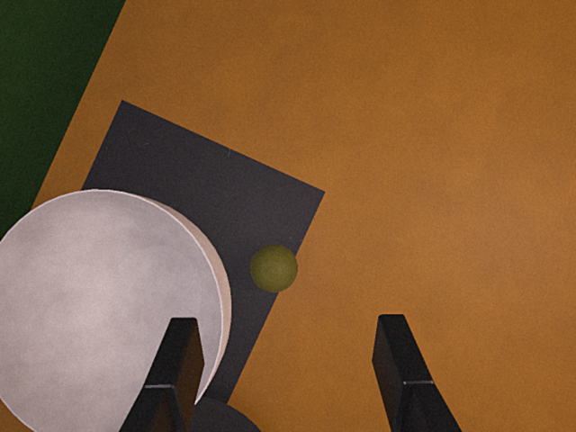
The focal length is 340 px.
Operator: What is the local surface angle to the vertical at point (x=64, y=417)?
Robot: Approx. 5°.
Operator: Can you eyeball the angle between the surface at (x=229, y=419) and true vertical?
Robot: Approx. 77°.
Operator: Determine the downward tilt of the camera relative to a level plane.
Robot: Approx. 85°.
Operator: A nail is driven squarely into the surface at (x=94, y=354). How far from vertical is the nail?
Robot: Approx. 47°.
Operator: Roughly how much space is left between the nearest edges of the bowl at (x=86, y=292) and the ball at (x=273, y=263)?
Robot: Approx. 3.0cm.
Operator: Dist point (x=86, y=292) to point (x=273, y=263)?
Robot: Approx. 24.7cm.
